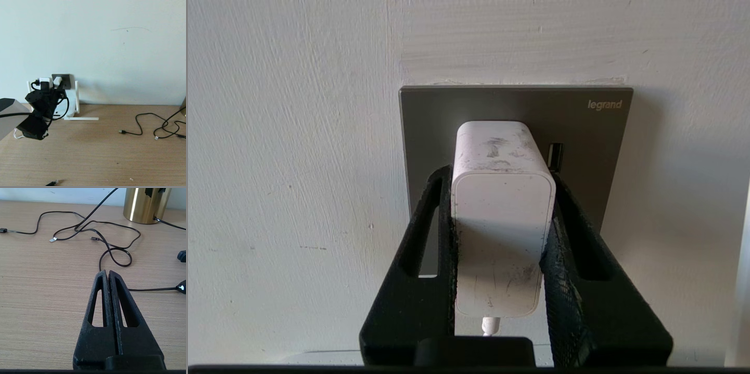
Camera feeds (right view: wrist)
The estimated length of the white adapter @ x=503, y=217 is 7.0 cm.
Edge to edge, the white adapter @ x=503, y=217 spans 2.8 cm.
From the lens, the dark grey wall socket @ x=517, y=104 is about 12.9 cm away.
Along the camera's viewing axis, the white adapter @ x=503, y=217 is 9.8 cm out.
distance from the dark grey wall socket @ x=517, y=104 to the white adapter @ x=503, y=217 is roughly 5.2 cm
